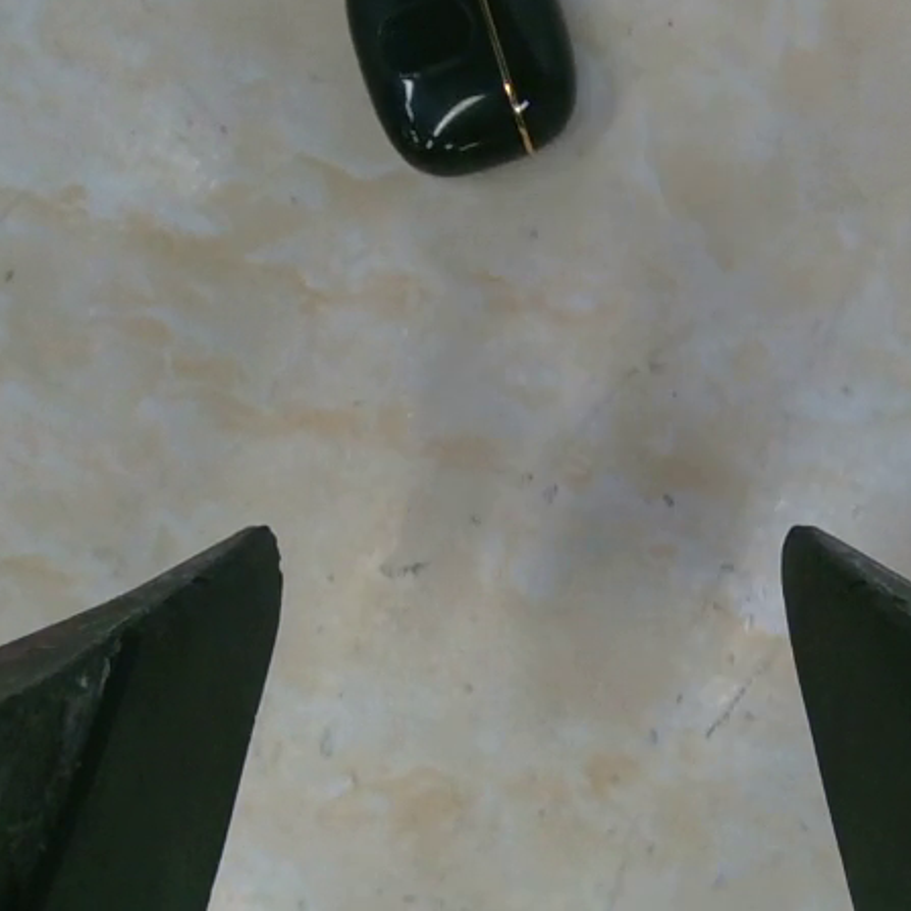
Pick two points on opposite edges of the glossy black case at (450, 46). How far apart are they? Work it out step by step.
Physical span: about 4.3 cm
Edges: (364, 72), (561, 13)
Span in pixels = sqrt((561 - 364)^2 + (72 - 13)^2) = 206 px
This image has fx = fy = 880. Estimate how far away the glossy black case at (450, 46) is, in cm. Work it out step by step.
Depth = focal length * physical span / span in pixels = 880 * 4.3 / 206 = 18.4 cm
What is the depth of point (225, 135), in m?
0.21
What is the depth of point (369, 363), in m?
0.21
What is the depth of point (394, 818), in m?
0.23
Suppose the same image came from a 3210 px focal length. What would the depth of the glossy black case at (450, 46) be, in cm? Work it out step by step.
Depth = focal length * physical span / span in pixels = 3210 * 4.3 / 206 = 67.0 cm
